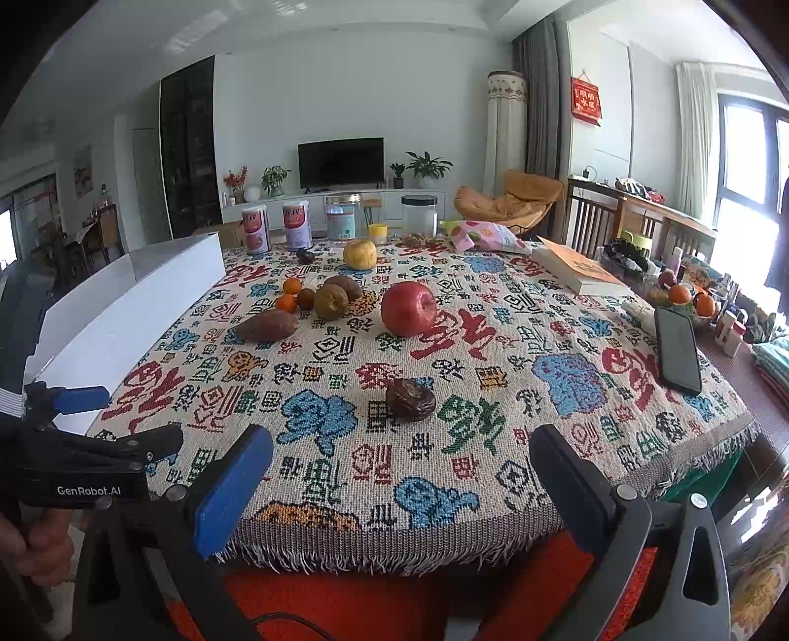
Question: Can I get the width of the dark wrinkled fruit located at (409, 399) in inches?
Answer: 1.7 in.

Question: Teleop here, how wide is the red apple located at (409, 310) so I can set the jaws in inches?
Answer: 2.7 in.

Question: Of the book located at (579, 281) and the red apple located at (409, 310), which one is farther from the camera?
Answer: The book.

